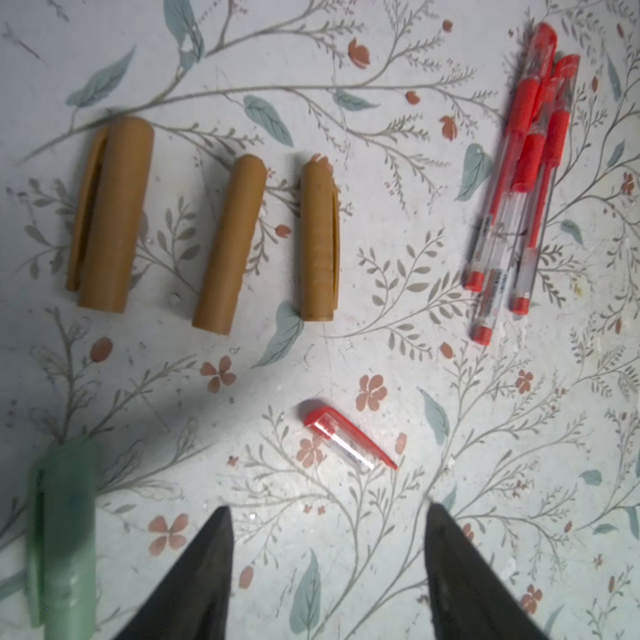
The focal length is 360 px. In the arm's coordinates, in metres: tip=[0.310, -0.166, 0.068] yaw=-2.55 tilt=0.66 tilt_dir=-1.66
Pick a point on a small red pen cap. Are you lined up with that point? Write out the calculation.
Small red pen cap: at (349, 438)
Going straight down, the gripper lands at: (269, 460)
Offset right in the picture ≈ 0.035 m
Offset up in the picture ≈ 0.003 m
Picture right, in the arm's axes = (cos(yaw), sin(yaw)) = (cos(-2.55), sin(-2.55)) = (-0.830, -0.558)
Picture up, in the arm's axes = (-sin(yaw), cos(yaw)) = (0.558, -0.830)
Move = offset right × picture right + offset up × picture up = 0.035 × (-0.830, -0.558) + 0.003 × (0.558, -0.830) = (-0.027, -0.022) m
Target = tip + move = (0.310, -0.166) + (-0.027, -0.022) = (0.283, -0.188) m
Distance to move = √((-0.027)² + (-0.022)²) = 0.035 m
Lined up (within 0.02 m)? 0.035 ≥ 0.02, so no
